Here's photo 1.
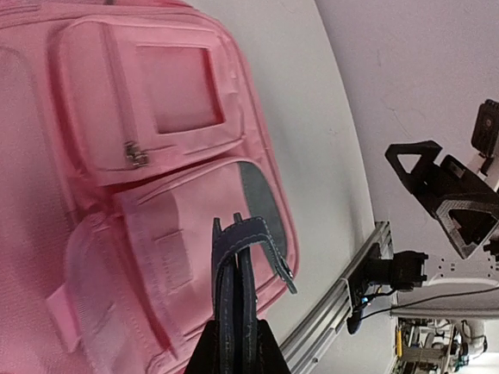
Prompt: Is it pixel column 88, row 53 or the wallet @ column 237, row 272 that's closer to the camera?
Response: The wallet @ column 237, row 272.

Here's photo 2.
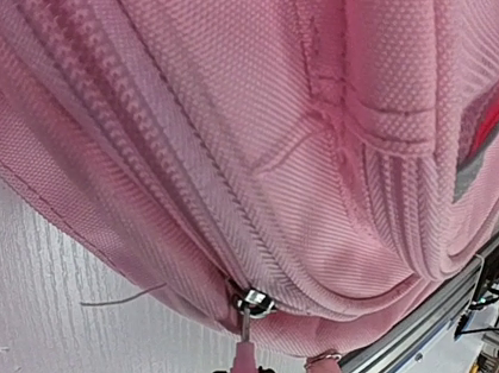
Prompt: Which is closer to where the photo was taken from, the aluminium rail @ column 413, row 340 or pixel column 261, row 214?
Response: Pixel column 261, row 214.

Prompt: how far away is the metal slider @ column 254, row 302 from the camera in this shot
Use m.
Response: 0.106 m.

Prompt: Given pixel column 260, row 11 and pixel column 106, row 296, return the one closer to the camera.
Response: Pixel column 260, row 11.

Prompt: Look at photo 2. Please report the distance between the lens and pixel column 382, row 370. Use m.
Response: 0.378 m.

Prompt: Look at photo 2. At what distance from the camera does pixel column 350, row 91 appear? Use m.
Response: 0.074 m.

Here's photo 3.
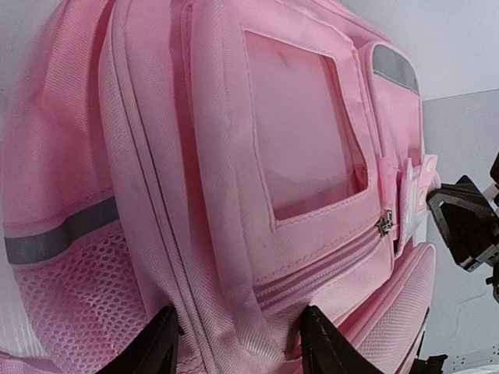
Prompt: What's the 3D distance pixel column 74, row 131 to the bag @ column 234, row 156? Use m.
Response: 0.075 m.

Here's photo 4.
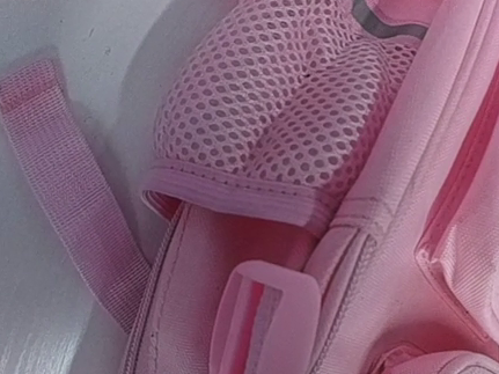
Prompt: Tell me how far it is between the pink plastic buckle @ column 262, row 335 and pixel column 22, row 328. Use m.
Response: 0.111 m.

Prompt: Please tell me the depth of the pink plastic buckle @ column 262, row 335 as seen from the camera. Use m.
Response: 0.078 m.

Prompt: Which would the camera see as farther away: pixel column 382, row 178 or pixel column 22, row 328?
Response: Pixel column 22, row 328.

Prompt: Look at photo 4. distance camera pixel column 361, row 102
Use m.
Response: 0.097 m.

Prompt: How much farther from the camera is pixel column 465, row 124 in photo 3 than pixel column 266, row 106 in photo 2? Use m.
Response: 0.536 m.

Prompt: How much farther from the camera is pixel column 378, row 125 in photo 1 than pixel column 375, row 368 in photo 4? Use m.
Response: 0.613 m.

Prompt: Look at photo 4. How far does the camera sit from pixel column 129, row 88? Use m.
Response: 0.154 m.

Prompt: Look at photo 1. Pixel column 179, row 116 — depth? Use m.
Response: 0.209 m.

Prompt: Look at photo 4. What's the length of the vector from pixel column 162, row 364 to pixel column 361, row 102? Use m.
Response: 0.086 m.

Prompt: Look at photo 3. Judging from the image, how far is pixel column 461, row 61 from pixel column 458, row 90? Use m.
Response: 0.183 m.

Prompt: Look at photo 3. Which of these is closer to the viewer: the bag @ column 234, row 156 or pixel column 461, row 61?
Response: The bag @ column 234, row 156.

